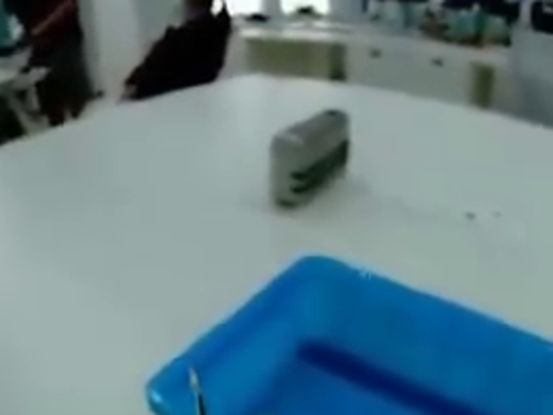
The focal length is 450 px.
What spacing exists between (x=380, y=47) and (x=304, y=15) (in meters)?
2.800

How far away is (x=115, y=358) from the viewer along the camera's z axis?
23.1 cm

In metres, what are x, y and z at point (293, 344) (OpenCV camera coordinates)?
(0.010, 0.072, 0.230)

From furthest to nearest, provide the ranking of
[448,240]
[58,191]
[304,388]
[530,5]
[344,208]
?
[530,5] → [58,191] → [344,208] → [448,240] → [304,388]

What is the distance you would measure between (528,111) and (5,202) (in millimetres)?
1411

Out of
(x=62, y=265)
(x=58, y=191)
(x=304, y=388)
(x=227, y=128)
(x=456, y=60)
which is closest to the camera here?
(x=304, y=388)

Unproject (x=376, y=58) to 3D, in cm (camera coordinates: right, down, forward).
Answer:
(58.8, -85.7, 244.4)

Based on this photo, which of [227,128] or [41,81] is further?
[41,81]

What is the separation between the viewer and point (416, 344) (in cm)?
20.8

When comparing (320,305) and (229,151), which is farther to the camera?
(229,151)

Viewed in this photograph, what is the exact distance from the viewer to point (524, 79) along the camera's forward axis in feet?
4.063

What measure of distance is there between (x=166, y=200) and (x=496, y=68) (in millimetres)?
2533

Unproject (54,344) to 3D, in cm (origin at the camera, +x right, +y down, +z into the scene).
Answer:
(-13.2, 8.1, 23.6)

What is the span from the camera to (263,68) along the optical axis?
3.135 metres

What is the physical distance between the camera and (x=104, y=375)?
218 mm

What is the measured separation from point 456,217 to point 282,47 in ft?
9.864

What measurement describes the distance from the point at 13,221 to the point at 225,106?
1.566ft

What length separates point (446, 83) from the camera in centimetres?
226.2

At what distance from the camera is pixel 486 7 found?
4.284 m

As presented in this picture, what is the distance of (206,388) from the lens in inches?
6.68

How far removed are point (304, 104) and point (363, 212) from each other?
0.447m

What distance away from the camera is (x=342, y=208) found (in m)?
0.411

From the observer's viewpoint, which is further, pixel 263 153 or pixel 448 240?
pixel 263 153
